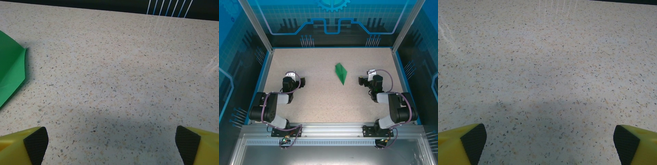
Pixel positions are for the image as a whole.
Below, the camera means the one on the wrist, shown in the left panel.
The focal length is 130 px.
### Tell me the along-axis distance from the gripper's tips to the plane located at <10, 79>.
12 centimeters

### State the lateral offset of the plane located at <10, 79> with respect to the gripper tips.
16 centimeters left

